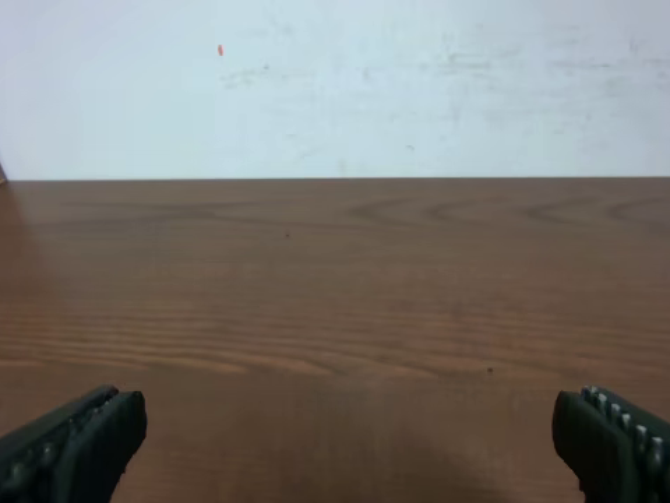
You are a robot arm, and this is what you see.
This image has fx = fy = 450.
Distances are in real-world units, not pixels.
| dist the point at (261, 329) to the point at (196, 421) | 9 centimetres |
| the point at (552, 284) distance from viewpoint | 40 centimetres |
| the point at (338, 438) depth | 28 centimetres |
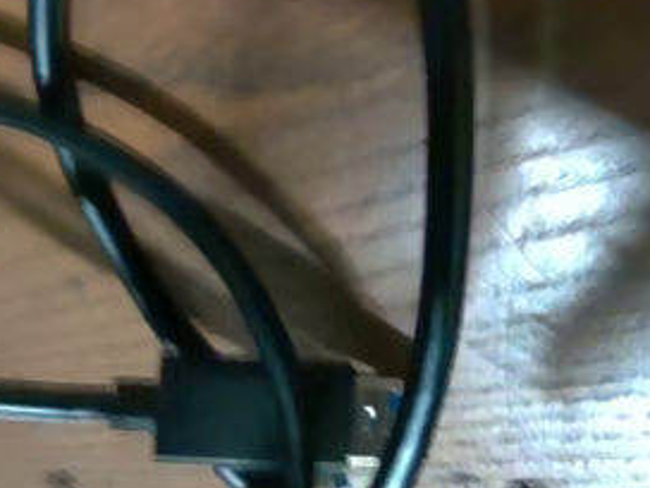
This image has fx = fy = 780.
| dist the point at (166, 314) to the point at (240, 132) | 4 centimetres |
| the point at (218, 120) distance from viewpoint | 10 centimetres |
| the point at (593, 113) depth | 9 centimetres |
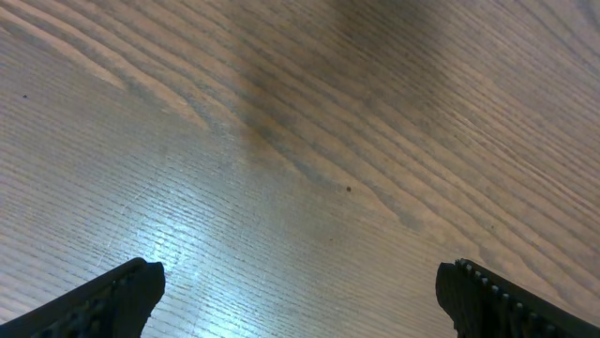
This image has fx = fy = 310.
| dist the point at (168, 122) to the point at (444, 259) | 24 centimetres |
| the point at (168, 122) distance from viewpoint | 21 centimetres |
| the point at (419, 49) depth | 23 centimetres |
